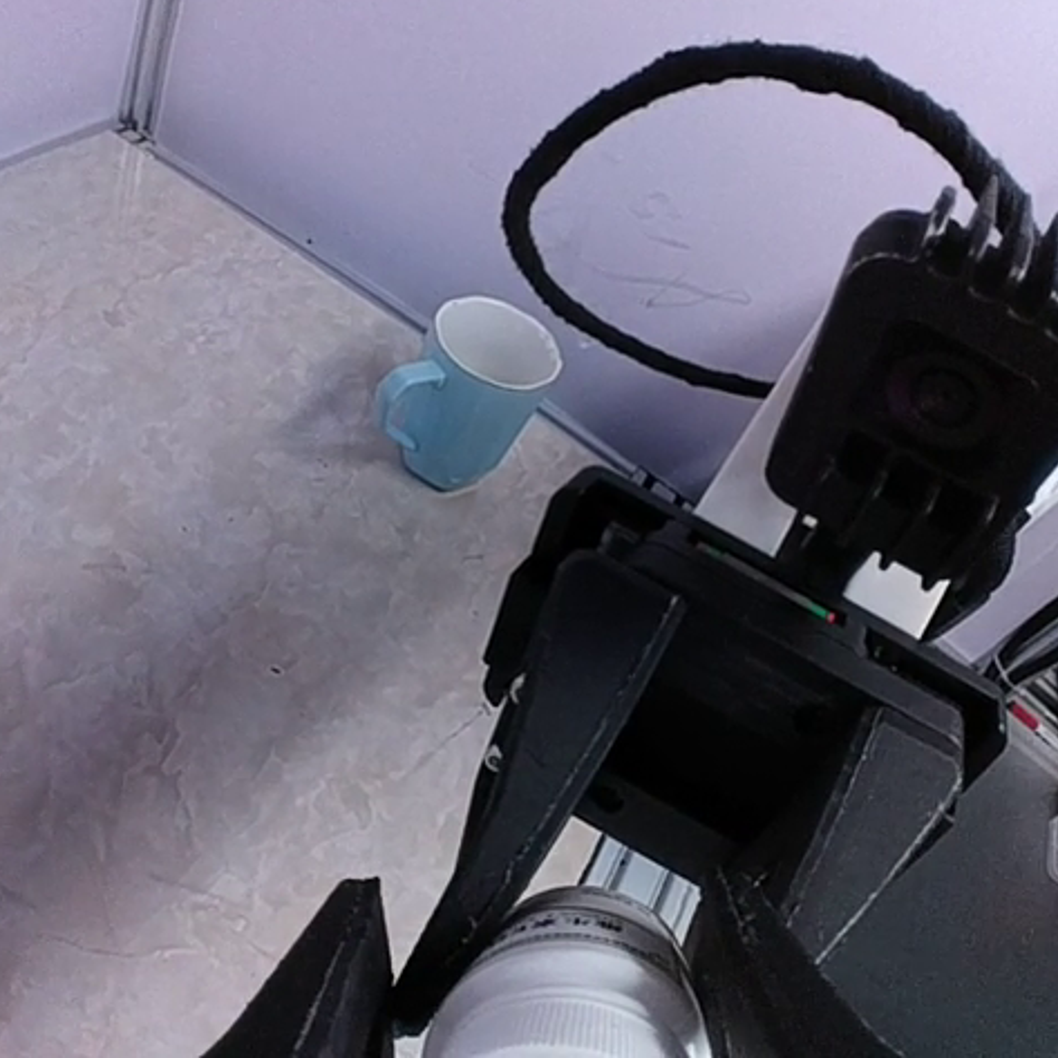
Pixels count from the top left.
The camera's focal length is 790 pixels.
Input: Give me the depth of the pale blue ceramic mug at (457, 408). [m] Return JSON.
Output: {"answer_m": 0.460}
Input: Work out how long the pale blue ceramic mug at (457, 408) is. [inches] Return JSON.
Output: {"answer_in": 4.9}
